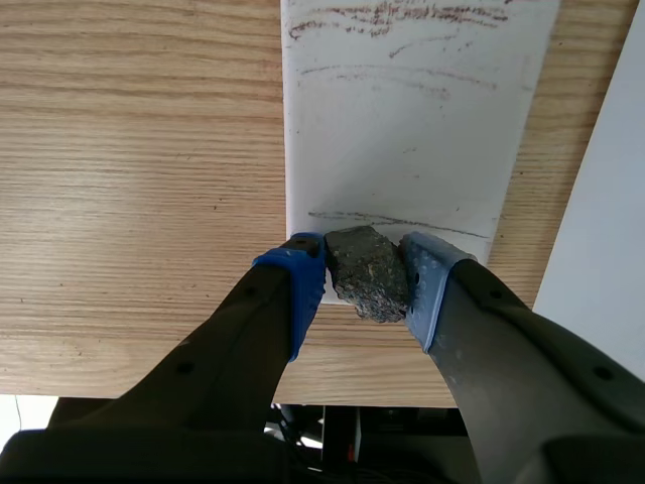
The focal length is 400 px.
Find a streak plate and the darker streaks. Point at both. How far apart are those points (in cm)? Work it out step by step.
Streak plate: pixel (402, 132), depth ≈ 9.9 cm
Darker streaks: pixel (402, 15), depth ≈ 8.5 cm
Gap in the image plane ≈ 2.2 cm
Depth gap = 9.9 − 8.5 = 1.4 cm
Total distance = √(gap in the image plane² + depth gap²) = √(2.2² + 1.4²) = 2.6 cm
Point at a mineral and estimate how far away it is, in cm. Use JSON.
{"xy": [369, 275], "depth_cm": 12.0}
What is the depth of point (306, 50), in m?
0.090
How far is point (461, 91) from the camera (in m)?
0.094
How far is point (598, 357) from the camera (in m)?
0.076
